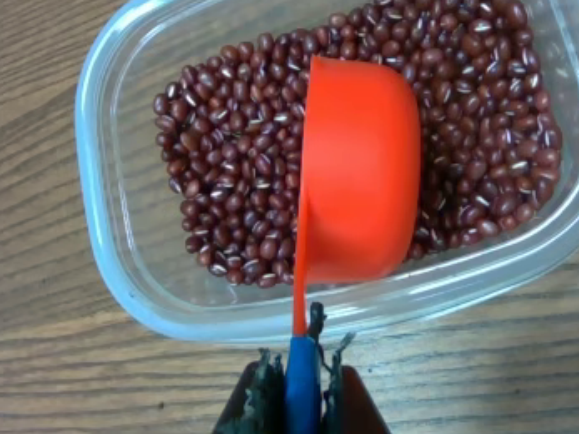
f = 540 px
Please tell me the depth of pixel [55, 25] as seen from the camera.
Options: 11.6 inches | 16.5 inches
11.6 inches

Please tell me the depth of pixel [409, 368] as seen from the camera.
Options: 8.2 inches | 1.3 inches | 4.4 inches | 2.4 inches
8.2 inches

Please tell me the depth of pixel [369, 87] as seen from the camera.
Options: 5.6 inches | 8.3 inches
5.6 inches

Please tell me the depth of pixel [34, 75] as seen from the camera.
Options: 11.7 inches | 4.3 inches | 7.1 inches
11.7 inches

